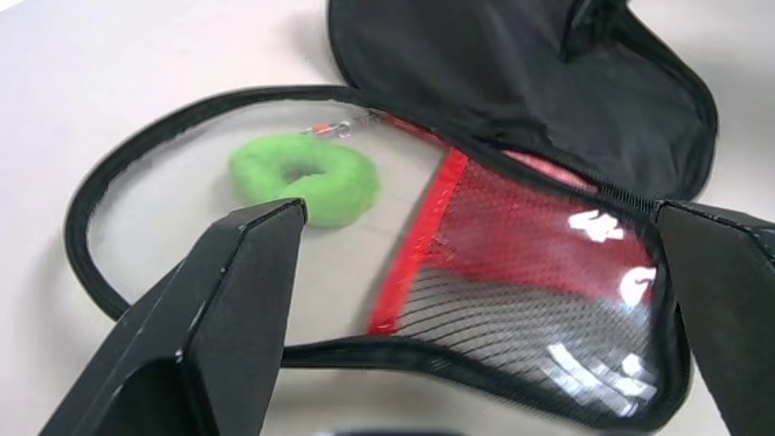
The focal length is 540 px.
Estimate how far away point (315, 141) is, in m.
0.281
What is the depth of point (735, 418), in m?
0.077
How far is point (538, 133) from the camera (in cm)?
29.6
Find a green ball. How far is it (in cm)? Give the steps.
Position in the image: (326, 174)
Endpoints: (233, 154), (375, 200)
Apparent span = sqrt((375 - 233)^2 + (200 - 154)^2) = 149 px
Physical span ≈ 7.4 cm
Distance = focal length * physical span / apparent span = 540 * 7.4 / 149 = 26.8 cm
